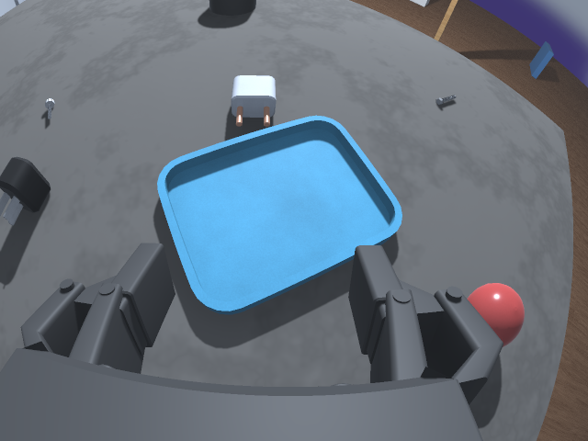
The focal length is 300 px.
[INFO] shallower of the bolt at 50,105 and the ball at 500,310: the ball
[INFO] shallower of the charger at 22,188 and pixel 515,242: the charger at 22,188
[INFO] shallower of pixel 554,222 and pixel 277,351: pixel 277,351
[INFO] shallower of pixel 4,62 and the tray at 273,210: the tray at 273,210
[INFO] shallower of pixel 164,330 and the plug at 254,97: pixel 164,330
